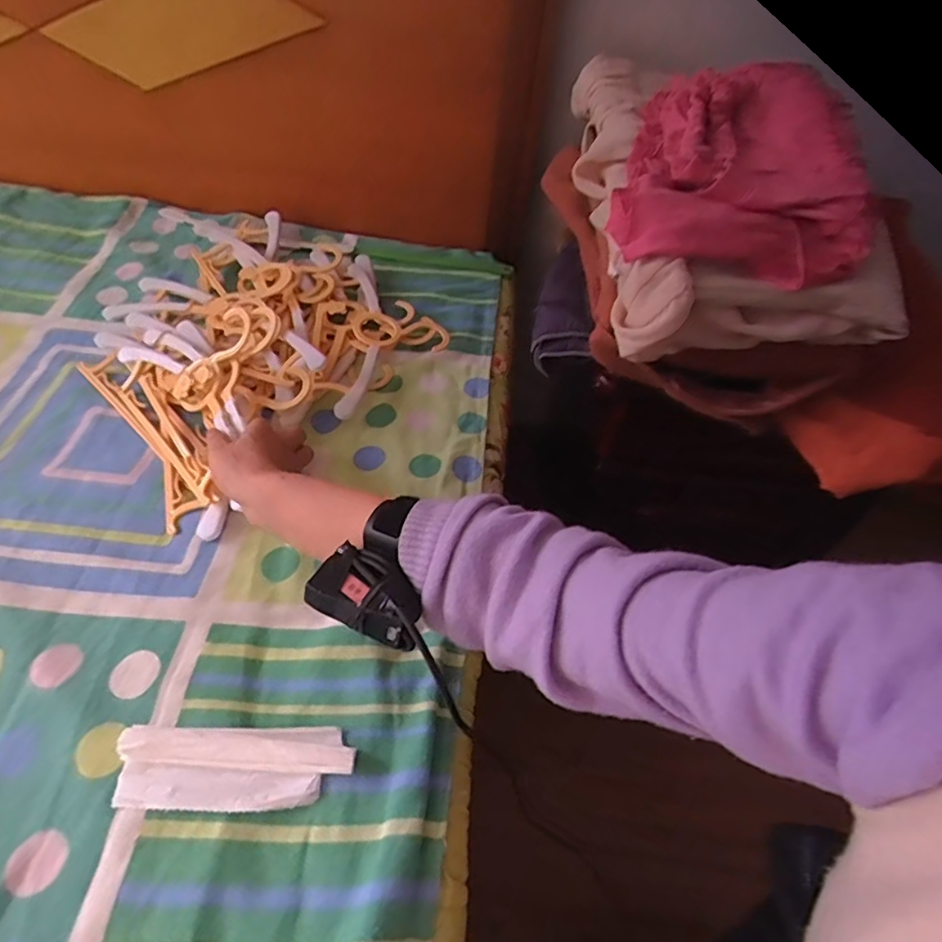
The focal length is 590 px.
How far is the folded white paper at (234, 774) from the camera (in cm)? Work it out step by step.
Opposite edges: (122, 766), (354, 768)
True span ≈ 16.2 cm
Apparent span = √((354 − 122)² + (768 − 766)²) = 232 px
Distance from the camera = focal length × true span ÷ apparent span = 590 × 16.2 ÷ 232 = 41.2 cm
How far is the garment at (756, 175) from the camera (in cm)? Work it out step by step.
Opposite edges: (606, 225), (876, 224)
True span ≈ 21.8 cm
Apparent span = √((876 − 606)² + (225 − 224)²) = 270 px
Distance from the camera = focal length × true span ÷ apparent span = 590 × 21.8 ÷ 270 = 47.6 cm
